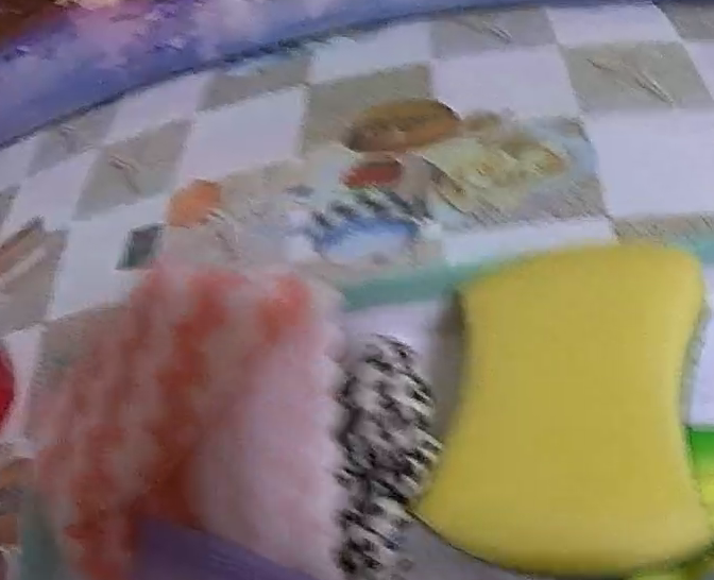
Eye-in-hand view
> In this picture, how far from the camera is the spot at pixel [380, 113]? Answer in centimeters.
32.3 centimeters
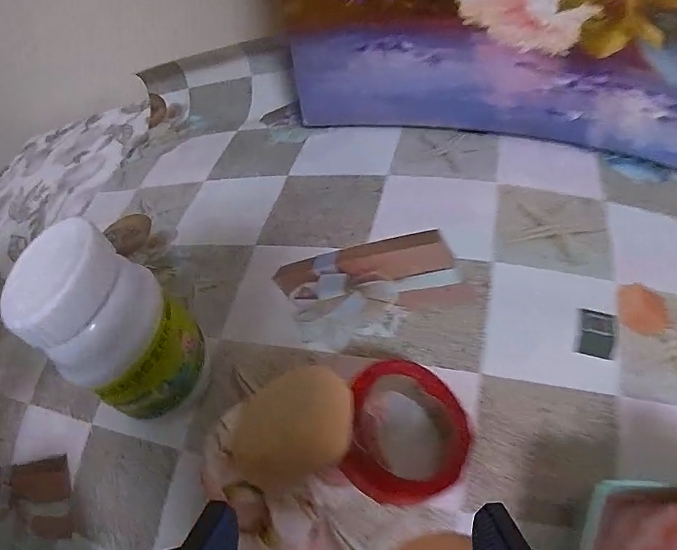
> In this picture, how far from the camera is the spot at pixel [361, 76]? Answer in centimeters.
29.2 centimeters
